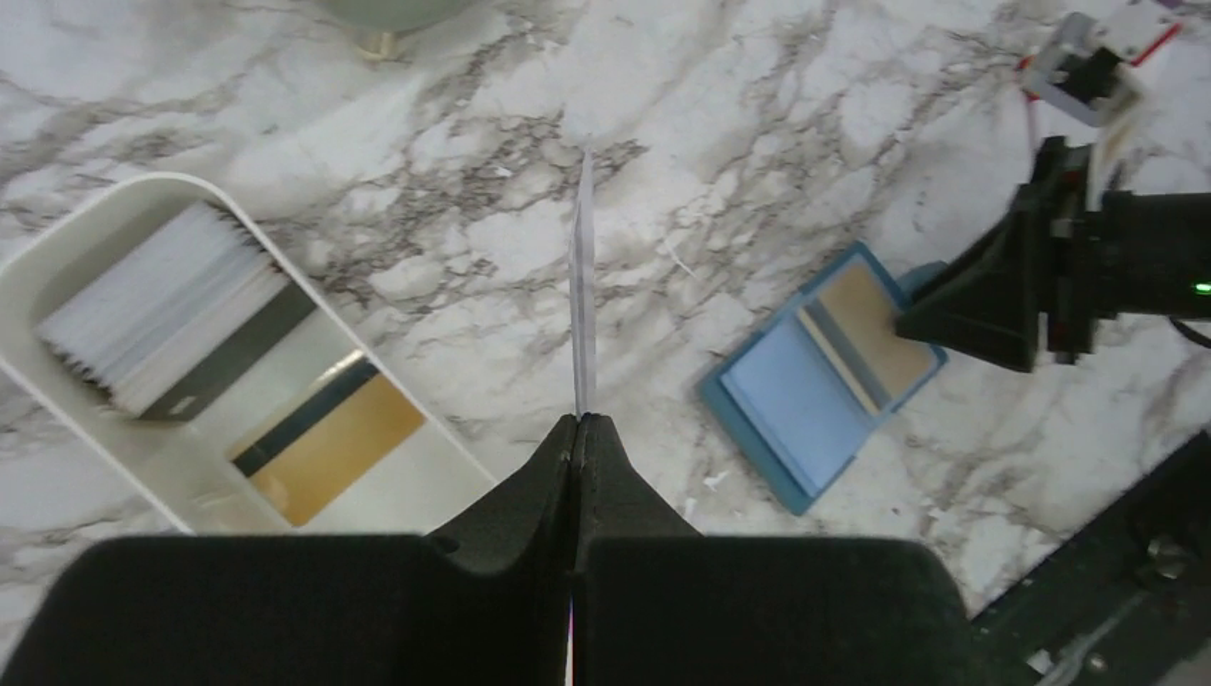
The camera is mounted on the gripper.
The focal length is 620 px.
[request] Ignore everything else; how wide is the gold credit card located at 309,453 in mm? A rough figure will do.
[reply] about 50 millimeters
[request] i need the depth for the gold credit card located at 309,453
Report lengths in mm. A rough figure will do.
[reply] about 321 millimeters
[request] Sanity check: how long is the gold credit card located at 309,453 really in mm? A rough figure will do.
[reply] about 84 millimeters
